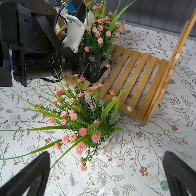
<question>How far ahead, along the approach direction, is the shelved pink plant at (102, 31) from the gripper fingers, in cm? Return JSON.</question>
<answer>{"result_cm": 23.9}</answer>
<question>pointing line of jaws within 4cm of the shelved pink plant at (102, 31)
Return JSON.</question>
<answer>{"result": false}</answer>
